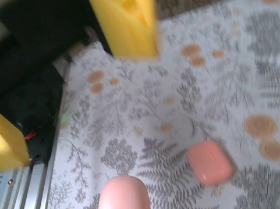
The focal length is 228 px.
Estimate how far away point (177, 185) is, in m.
0.299
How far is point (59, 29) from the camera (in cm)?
14.4
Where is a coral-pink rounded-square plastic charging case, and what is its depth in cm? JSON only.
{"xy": [209, 162], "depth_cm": 28.3}
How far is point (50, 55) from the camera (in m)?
0.152
